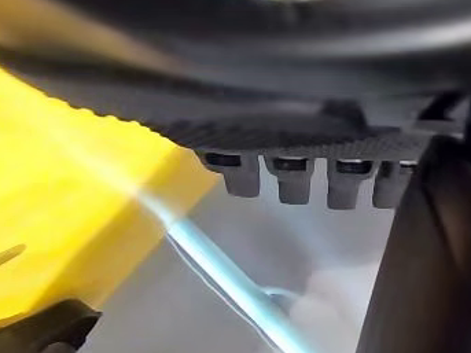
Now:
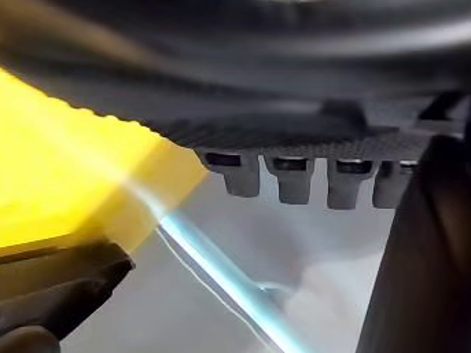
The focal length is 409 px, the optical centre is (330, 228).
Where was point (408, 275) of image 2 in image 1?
on the gripper
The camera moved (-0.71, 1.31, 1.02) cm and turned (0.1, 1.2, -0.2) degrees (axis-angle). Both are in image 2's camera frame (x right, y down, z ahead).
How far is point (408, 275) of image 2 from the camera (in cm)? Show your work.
In image 1: it moves with the camera, so can't triangulate
Estimated depth ≈ 6.0 cm
